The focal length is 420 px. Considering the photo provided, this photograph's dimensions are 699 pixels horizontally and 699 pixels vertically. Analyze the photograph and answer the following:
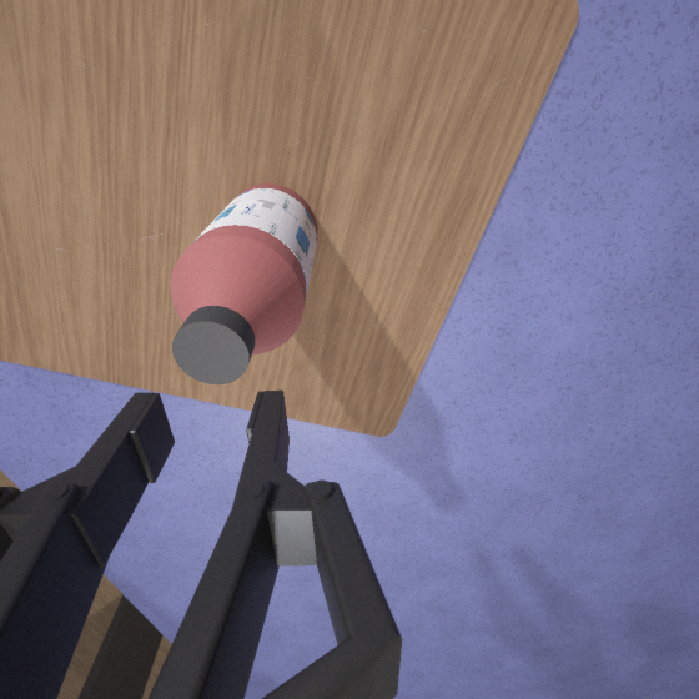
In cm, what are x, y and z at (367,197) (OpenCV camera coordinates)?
(1.2, -10.3, 28.8)

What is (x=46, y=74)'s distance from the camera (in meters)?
0.249

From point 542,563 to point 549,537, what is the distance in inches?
2.17

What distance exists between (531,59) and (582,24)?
31 mm

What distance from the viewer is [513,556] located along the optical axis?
20.52 inches

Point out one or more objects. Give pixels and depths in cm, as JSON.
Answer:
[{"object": "bottle", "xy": [244, 283], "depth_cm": 18.1}]

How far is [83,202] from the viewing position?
0.289 m

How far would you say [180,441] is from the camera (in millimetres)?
414

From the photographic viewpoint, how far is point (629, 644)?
2.131ft

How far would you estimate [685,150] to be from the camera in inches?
10.79

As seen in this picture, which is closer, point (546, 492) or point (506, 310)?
point (506, 310)

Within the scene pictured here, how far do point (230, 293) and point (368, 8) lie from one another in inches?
7.27

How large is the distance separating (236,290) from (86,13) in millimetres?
197

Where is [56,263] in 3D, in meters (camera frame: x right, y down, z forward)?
(-0.217, -0.063, 0.313)

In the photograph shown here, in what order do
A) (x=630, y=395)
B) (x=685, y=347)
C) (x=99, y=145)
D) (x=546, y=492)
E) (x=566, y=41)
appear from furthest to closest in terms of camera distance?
(x=546, y=492), (x=630, y=395), (x=685, y=347), (x=99, y=145), (x=566, y=41)

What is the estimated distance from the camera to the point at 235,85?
0.828 feet

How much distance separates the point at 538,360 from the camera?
363mm
